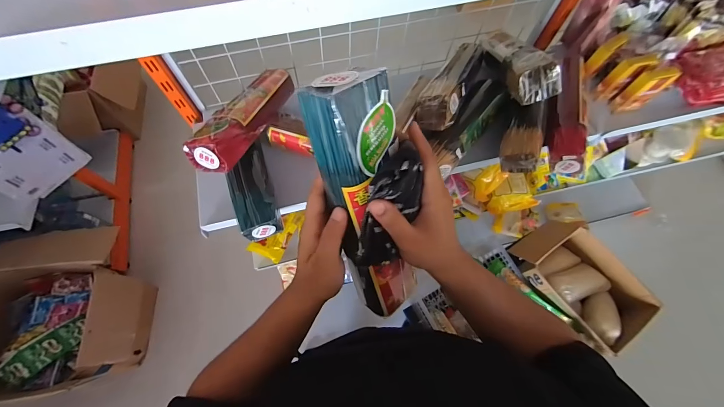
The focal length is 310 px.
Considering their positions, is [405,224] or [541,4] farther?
[541,4]

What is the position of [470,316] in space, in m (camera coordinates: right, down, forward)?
(0.130, 0.136, 0.372)

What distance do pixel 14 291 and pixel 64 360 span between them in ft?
1.125

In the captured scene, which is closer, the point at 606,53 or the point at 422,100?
the point at 422,100

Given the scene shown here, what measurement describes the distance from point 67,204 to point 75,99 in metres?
0.457

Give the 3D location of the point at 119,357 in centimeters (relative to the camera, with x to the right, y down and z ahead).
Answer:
(-85.9, 54.7, 109.8)

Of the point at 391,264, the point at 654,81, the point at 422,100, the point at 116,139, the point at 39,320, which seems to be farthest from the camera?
the point at 116,139

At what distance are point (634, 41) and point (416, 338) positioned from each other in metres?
0.836

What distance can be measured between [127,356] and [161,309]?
3.255ft

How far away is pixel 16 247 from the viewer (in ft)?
3.769

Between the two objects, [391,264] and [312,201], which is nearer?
[312,201]

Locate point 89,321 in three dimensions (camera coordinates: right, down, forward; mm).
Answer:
(-898, 388, 1019)

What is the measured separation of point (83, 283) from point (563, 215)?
1998 mm

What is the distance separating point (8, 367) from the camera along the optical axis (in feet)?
3.405

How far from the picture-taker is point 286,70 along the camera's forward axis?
0.659 meters

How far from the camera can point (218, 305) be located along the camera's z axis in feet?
5.147

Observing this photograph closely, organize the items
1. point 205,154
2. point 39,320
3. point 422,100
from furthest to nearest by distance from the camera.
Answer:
point 39,320, point 422,100, point 205,154

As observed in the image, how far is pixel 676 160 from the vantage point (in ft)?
3.504

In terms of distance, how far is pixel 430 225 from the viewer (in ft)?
0.952

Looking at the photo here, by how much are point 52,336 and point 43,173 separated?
1.898 ft

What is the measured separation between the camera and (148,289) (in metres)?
1.241

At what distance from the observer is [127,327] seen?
3.632 ft

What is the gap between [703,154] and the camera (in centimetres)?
119.1
